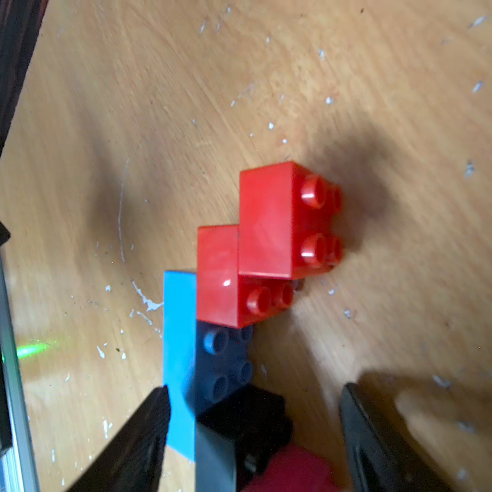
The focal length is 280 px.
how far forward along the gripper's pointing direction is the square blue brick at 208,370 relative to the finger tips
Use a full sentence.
The approach-axis offset between the TCP and the square blue brick at 208,370 is 1.0 centimetres.
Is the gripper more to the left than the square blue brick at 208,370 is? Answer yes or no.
No.
